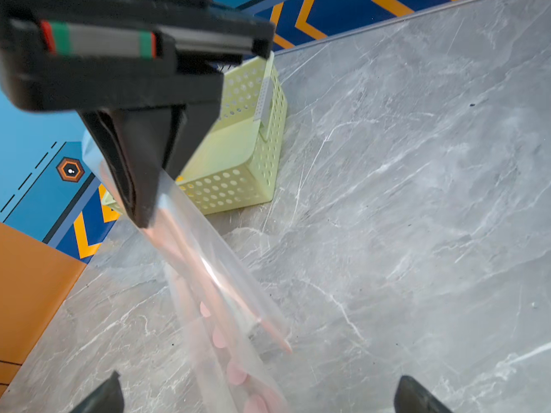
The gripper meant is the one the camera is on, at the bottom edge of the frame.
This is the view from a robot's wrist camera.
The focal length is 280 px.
How far must the arm move sideways so the gripper is aligned with the green basket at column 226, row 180?
1) left 4.3 centimeters
2) right 4.3 centimeters
1)

How much does the wrist need to advance for the fingertips to be even with the green basket?
1) 228.6 centimeters
2) 27.7 centimeters
3) 55.9 centimeters
4) 113.1 centimeters
2)

